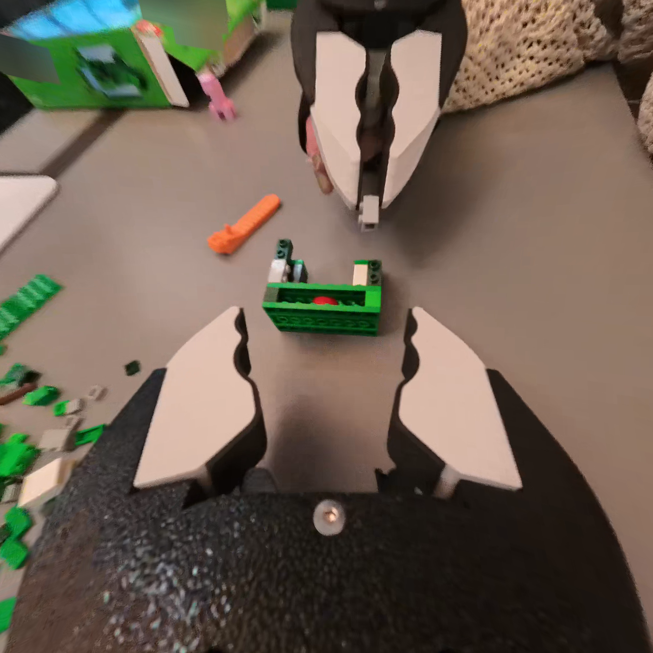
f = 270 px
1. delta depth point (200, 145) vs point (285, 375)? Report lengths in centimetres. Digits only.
14.5
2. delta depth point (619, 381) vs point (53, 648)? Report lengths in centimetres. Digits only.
9.9
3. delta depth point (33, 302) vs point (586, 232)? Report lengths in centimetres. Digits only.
3.8
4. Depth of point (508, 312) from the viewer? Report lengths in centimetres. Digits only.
16.4
